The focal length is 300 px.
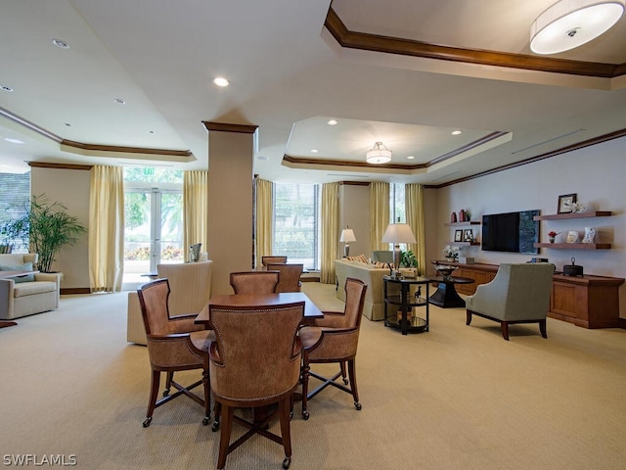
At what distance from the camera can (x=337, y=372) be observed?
2.96 meters

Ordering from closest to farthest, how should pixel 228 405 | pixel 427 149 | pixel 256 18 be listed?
pixel 228 405
pixel 256 18
pixel 427 149

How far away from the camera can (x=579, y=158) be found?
493cm

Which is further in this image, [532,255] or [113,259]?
[113,259]

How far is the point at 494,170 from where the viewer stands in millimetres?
6715

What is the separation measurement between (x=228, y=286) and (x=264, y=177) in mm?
4328

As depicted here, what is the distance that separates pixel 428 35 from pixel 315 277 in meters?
6.89

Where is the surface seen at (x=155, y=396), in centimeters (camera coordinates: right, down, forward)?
(-114, 117, 215)

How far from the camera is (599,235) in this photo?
15.1ft

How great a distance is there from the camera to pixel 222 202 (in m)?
4.04

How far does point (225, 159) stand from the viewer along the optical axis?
4.05 metres

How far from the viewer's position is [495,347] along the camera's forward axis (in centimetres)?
364

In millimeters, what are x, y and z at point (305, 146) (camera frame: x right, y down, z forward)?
(-147, -1774, 5961)

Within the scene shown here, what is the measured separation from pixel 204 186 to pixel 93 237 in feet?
8.66

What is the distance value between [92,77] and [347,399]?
4364 millimetres

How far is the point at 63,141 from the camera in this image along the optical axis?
5.69 metres

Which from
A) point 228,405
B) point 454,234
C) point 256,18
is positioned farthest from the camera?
point 454,234

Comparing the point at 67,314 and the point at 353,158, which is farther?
the point at 353,158

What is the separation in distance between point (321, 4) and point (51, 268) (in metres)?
7.62

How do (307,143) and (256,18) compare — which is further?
(307,143)

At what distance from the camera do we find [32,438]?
198cm

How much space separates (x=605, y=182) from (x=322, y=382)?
524cm

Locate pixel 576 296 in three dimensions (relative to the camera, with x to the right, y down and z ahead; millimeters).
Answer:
(4017, 932, 4531)
